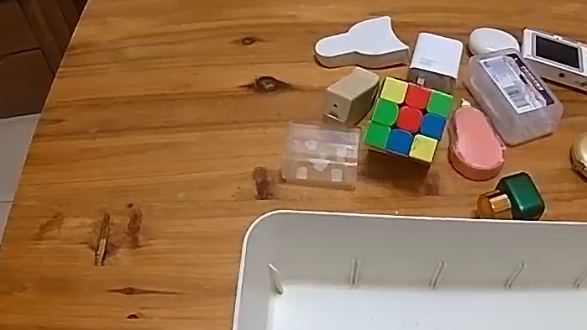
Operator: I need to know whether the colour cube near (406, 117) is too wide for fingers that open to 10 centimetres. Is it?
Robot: No
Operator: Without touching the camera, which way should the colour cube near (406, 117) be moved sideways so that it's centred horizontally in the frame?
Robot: Left
